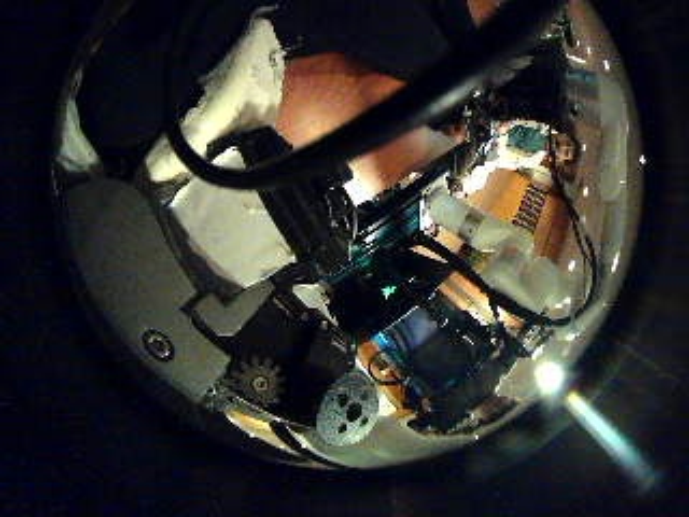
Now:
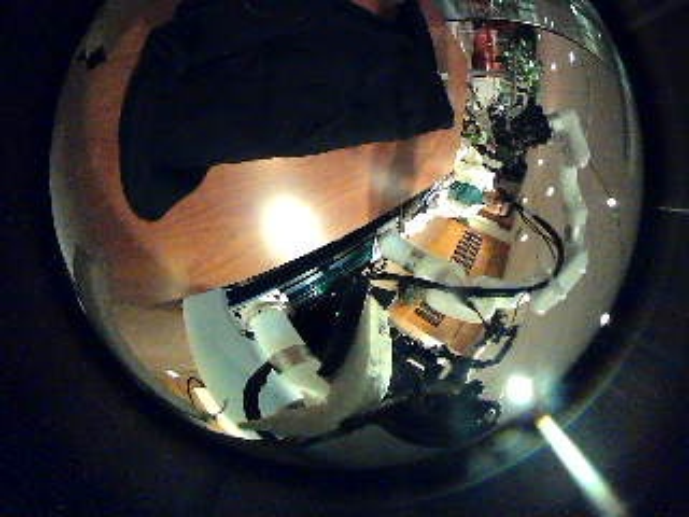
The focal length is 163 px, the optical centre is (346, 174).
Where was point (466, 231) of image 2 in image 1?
[530, 184]
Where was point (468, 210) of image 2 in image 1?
[531, 158]
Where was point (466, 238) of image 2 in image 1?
[530, 192]
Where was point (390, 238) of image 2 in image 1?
[442, 199]
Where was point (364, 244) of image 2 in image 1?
[404, 212]
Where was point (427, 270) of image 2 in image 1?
[485, 238]
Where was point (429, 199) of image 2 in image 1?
[487, 148]
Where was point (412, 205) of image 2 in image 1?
[467, 156]
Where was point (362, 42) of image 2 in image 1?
out of view
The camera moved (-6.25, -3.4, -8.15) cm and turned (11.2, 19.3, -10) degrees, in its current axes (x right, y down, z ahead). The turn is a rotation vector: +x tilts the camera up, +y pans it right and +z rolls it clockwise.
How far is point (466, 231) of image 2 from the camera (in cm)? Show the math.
Same point in image 1: (530, 184)
Lens distortion: too large to triangulate
Depth by eye ≈ 425.1 cm
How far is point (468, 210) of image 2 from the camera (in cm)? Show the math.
Same point in image 1: (531, 158)
Lens distortion: too large to triangulate
Depth by eye ≈ 112.4 cm
